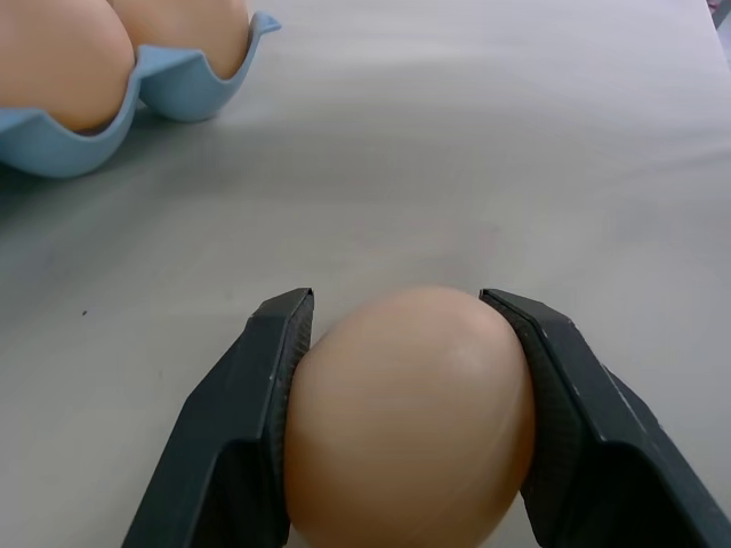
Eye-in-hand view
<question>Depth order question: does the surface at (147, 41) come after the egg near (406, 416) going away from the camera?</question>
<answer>yes</answer>
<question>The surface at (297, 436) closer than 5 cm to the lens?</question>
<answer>no</answer>
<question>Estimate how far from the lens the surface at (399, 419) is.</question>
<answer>Approximately 6.4 cm.</answer>
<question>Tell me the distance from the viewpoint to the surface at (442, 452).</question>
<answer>The surface at (442, 452) sits about 6.3 cm away.</answer>
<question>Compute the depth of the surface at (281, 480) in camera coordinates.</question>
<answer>6.5 cm from the camera.</answer>
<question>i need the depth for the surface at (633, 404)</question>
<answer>That's 6.1 cm.</answer>
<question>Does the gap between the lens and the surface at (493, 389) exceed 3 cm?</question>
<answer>yes</answer>
